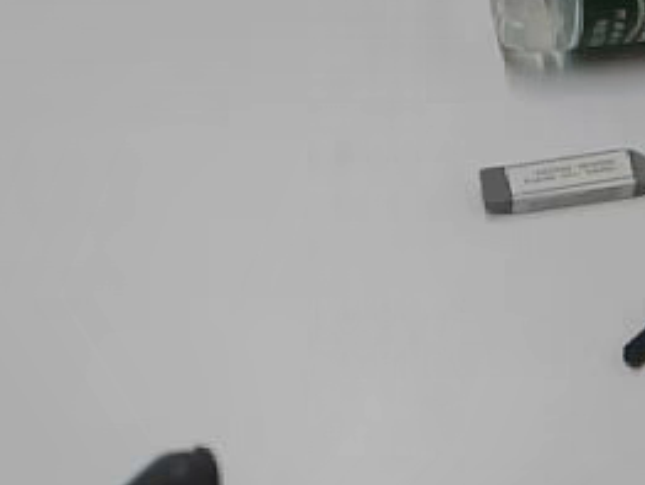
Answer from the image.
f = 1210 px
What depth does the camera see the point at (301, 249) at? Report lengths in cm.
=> 43.1 cm
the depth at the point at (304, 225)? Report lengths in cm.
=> 43.6 cm
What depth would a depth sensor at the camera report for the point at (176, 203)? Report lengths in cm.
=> 44.5 cm
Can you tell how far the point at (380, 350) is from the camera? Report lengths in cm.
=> 40.9 cm
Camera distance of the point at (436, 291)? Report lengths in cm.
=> 41.8 cm
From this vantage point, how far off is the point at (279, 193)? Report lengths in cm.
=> 44.4 cm
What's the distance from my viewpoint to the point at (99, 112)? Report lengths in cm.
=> 46.9 cm
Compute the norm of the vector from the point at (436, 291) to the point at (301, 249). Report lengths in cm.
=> 5.1 cm
